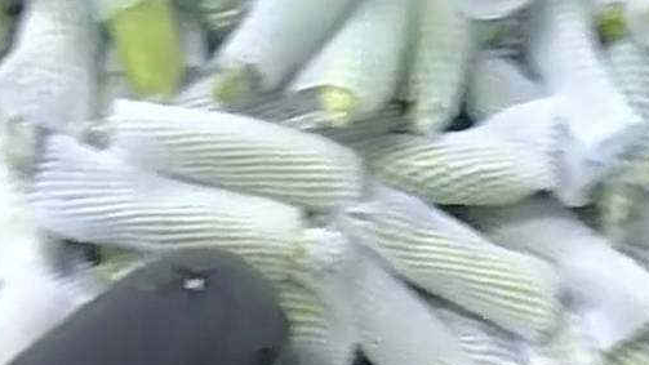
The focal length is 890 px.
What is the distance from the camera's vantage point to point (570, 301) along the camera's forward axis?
810mm

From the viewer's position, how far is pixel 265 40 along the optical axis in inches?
31.64

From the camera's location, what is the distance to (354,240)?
788 millimetres

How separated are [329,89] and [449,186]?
0.149 m

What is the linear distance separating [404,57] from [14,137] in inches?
14.01

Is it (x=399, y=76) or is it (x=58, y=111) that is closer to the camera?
(x=58, y=111)

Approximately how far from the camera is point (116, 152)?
75.2cm

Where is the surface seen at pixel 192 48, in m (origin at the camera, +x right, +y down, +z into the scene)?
(-0.121, -0.123, 0.824)

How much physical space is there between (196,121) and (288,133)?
0.081 m

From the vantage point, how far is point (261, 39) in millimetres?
804

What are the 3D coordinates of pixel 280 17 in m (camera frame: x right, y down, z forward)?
(-0.040, -0.150, 0.814)

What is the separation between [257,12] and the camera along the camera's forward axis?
32.00 inches

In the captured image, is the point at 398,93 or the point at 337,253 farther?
the point at 398,93

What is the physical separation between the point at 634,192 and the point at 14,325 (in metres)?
0.554

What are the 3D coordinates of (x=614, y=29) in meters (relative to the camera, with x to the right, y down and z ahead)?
(0.289, -0.153, 0.879)

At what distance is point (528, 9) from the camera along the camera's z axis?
34.99 inches

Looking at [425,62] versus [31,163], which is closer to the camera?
[31,163]

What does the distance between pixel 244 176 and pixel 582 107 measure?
1.005 ft

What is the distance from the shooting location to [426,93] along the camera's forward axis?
2.755ft

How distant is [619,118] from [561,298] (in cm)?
17.1

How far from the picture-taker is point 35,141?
2.452ft
